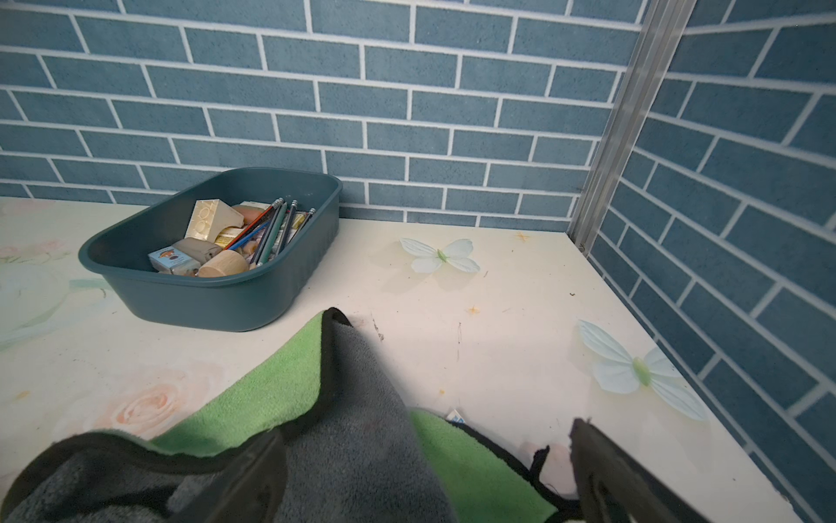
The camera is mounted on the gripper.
Distance from the claw tips to the green cloth located at x=489, y=493 is estimated at 5 in.
